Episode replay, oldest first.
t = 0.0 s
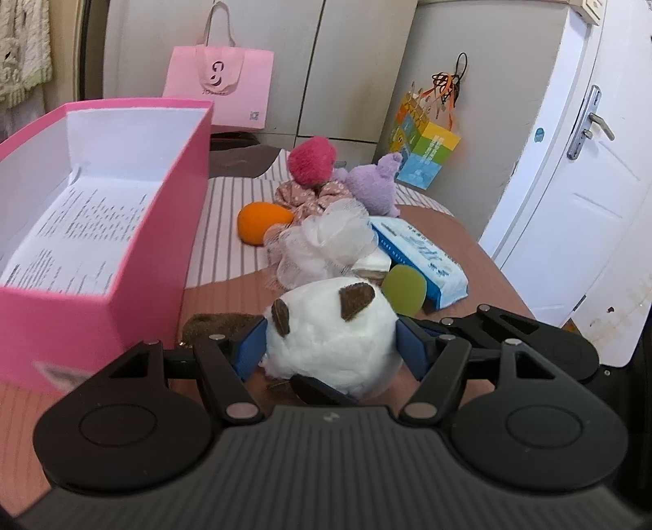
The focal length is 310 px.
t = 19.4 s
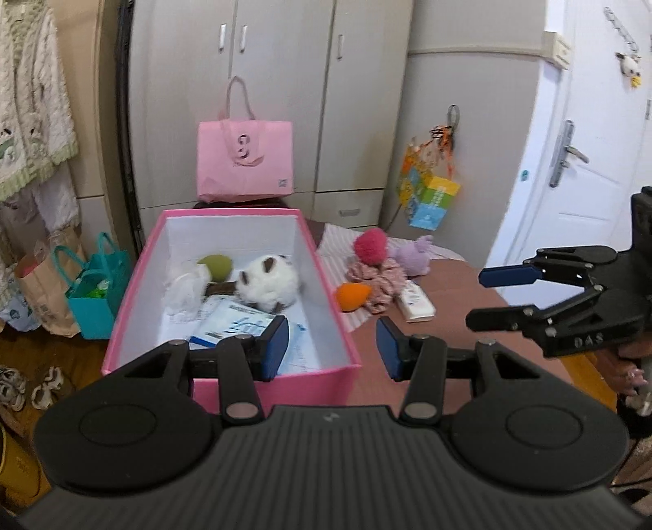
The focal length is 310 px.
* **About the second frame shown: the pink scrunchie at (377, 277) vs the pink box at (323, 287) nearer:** the pink box
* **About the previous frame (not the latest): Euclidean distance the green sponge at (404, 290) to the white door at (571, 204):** 80.4 cm
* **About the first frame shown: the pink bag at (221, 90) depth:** 74.3 cm
